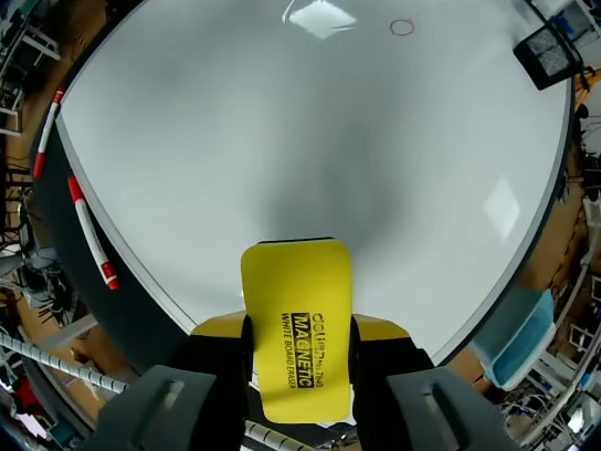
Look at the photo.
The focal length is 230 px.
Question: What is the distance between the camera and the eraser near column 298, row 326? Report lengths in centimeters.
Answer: ~9.1 centimetres.

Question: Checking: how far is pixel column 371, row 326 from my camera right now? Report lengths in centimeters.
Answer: ~8.6 centimetres.

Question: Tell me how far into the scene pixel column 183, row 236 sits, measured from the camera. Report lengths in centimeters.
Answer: ~17.4 centimetres.

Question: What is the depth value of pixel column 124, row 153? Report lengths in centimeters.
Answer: ~17.0 centimetres.

